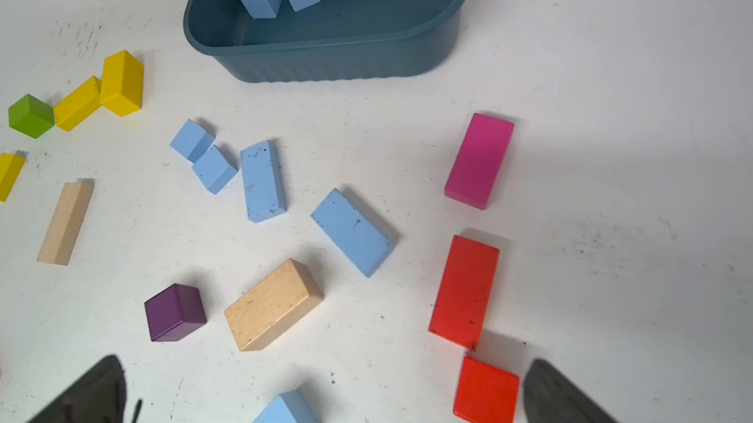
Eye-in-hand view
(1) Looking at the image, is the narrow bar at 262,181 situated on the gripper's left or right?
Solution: Left, as far as I can tell.
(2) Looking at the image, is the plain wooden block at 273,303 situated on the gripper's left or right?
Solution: Left, as far as I can tell.
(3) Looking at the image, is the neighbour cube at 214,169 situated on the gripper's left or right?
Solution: Left, as far as I can tell.
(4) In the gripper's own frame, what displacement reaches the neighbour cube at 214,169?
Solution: Measured from the fingertips in the gripper's frame, the neighbour cube at 214,169 lies 10.0 centimeters left, 6.5 centimeters down and 23.4 centimeters forward.
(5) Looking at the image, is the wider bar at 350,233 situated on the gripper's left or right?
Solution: Right, as far as I can tell.
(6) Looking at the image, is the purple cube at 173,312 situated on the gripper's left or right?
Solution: Left, as far as I can tell.
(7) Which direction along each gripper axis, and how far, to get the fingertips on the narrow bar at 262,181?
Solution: The TCP reaches the narrow bar at 262,181 after a tool-frame translation of 5.4 centimeters left, 6.3 centimeters down and 21.2 centimeters forward.
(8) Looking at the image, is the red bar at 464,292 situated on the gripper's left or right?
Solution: Right, as far as I can tell.
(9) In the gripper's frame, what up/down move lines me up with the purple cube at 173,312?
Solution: The gripper's vertical error to the purple cube at 173,312, expressed in its own frame, is 12.6 centimeters down.
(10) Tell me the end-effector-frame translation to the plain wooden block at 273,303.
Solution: In the tool frame, the offset from the fingertips to the plain wooden block at 273,303 is 3.6 centimeters left, 10.6 centimeters down and 12.8 centimeters forward.
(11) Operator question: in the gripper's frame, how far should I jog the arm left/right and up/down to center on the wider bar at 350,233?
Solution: In the gripper's frame, pointing the fingers straight at the wider bar at 350,233 calls for a shift of 1.7 centimeters right and 7.6 centimeters down.
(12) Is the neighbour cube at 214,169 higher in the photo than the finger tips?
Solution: Yes.
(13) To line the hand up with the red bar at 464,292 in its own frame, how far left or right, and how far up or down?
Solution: The alignment correction needed for the red bar at 464,292 in the gripper frame is 8.6 centimeters right and 8.5 centimeters down.
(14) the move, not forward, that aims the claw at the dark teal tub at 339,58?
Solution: Needs 0.9 centimeters right and 2.4 centimeters up to point at the dark teal tub at 339,58.
